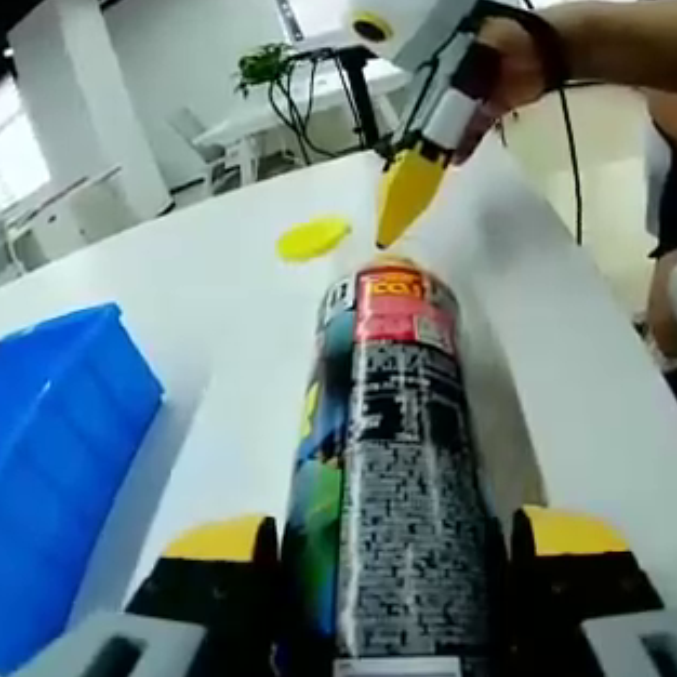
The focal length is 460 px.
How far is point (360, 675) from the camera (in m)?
0.061
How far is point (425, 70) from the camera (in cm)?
27.7
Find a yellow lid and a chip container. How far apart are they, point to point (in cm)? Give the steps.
Yellow lid: at (314, 239), depth ≈ 42.0 cm
Chip container: at (388, 425), depth ≈ 11.6 cm
Gap across the image ≈ 11.6 cm
Depth gap = 42.0 - 11.6 = 30.4 cm
Distance = sqrt(gap across the image^2 + depth gap^2) = sqrt(11.6^2 + 30.4^2) = 32.5 cm
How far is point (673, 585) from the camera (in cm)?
11.2
